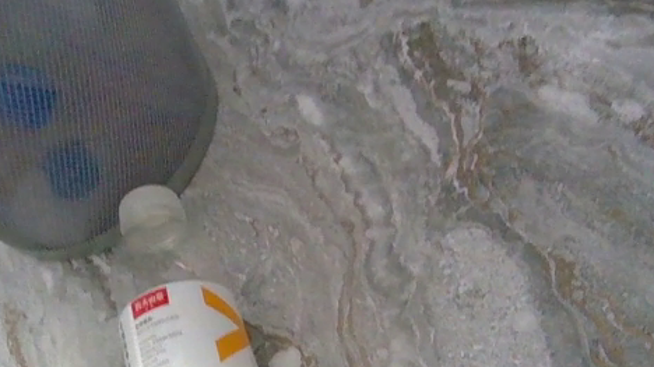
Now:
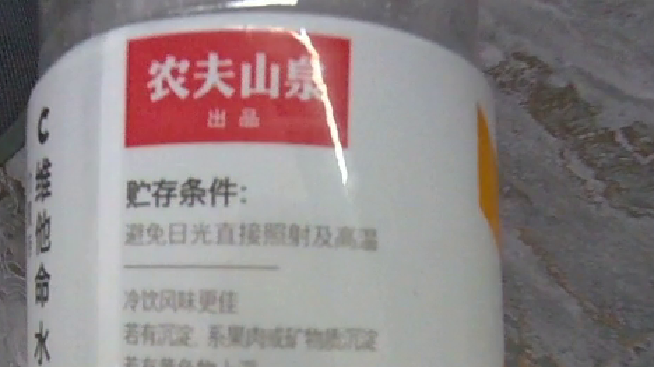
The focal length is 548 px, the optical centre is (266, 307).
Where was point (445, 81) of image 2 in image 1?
moved
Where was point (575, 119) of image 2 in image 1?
out of view
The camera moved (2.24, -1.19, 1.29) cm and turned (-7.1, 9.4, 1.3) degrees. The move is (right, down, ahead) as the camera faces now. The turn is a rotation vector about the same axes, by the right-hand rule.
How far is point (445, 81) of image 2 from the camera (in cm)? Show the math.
Match in image 1: it moved, so can't triangulate
Estimated depth ≈ 6.3 cm
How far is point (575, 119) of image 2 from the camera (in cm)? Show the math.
Match in image 1: out of view, so can't triangulate
Estimated depth ≈ 28.1 cm
